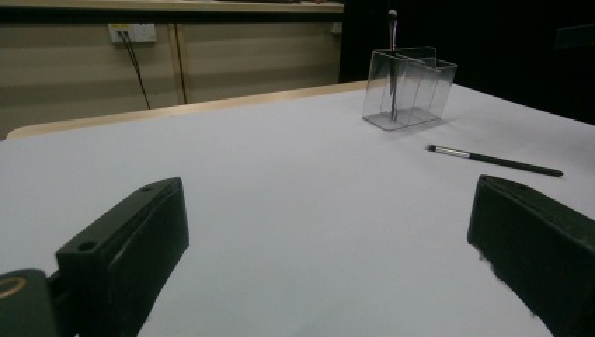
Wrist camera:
Q: Which has the lower depth value, the spot at pixel (23,232) or the spot at pixel (487,143)?
A: the spot at pixel (23,232)
Q: Is the spot at pixel (261,183) nearer the camera than the spot at pixel (466,84) is?
A: yes
Q: What's the camera depth reading for the spot at pixel (90,159)? [cm] A rough figure will do. Spell it out.
A: thirty-three centimetres
Q: please estimate depth for the spot at pixel (59,207)
[cm] A rough figure will do. Spell it out.
A: twenty-six centimetres
